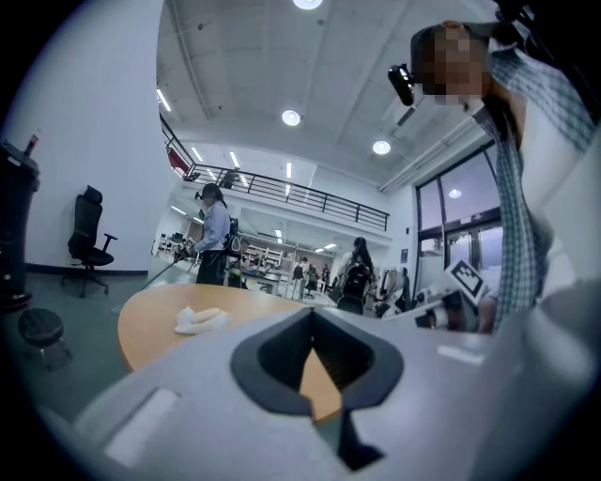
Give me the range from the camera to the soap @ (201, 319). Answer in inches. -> The camera is 12.2 inches from the soap @ (201, 319).
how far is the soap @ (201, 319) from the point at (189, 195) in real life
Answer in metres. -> 4.540 metres or so.
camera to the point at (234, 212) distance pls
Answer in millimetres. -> The point at (234, 212) sits about 3486 millimetres away.
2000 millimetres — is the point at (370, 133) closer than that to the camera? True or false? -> false
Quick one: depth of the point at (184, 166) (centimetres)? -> Depth: 314.8 centimetres.
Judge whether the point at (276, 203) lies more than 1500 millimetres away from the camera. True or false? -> true
